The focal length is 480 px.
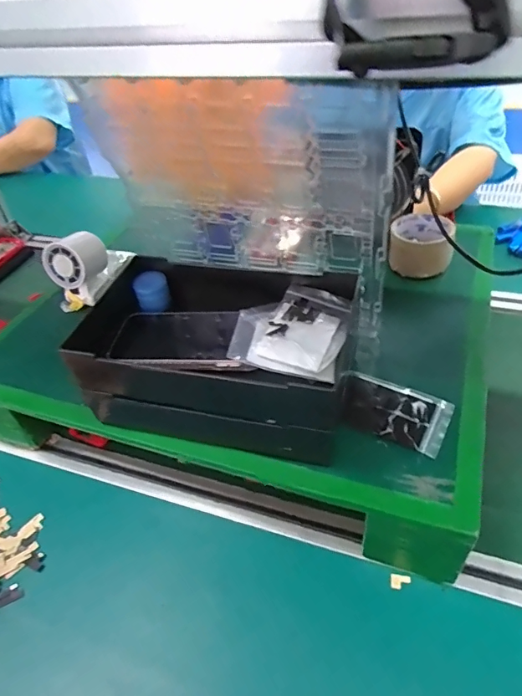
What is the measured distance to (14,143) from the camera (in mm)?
1280

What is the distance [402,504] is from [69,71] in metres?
0.400

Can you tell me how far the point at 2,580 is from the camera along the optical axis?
504 mm

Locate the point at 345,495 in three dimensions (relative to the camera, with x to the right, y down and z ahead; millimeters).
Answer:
(76, 132, 424)

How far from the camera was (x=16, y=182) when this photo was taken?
1374 millimetres

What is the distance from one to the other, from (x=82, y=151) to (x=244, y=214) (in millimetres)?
1326

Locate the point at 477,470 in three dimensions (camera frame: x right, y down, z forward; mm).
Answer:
(196, 111, 431)

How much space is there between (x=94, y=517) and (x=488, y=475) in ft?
1.502

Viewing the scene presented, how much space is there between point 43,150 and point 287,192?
3.806ft

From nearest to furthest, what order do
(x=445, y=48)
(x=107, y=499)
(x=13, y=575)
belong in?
(x=445, y=48) → (x=13, y=575) → (x=107, y=499)

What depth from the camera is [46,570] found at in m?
0.513

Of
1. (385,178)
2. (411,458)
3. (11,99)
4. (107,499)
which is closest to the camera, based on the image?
(385,178)

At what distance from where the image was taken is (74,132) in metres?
1.437

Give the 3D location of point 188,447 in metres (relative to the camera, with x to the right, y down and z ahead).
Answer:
(-0.073, 0.101, 0.483)

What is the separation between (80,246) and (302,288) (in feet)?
1.035

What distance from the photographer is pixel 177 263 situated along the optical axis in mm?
529

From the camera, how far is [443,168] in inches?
33.54

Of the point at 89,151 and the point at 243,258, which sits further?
the point at 89,151

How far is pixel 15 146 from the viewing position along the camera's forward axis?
1.288 meters

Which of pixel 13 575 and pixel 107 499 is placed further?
pixel 107 499

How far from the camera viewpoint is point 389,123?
13.28 inches

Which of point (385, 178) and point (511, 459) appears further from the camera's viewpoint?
point (511, 459)

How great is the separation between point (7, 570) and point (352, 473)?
38.3cm
